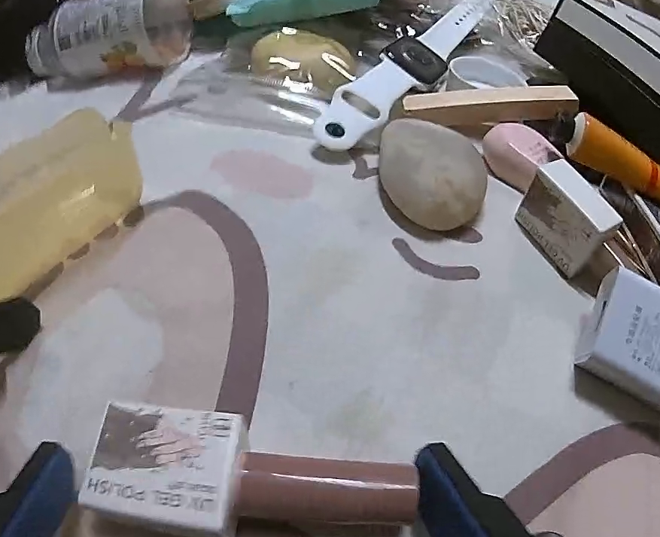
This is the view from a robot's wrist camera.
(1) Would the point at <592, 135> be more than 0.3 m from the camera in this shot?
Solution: no
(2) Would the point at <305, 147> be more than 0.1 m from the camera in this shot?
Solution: yes
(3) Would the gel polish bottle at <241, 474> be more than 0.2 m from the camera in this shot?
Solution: no
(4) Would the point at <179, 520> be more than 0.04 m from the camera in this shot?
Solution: yes
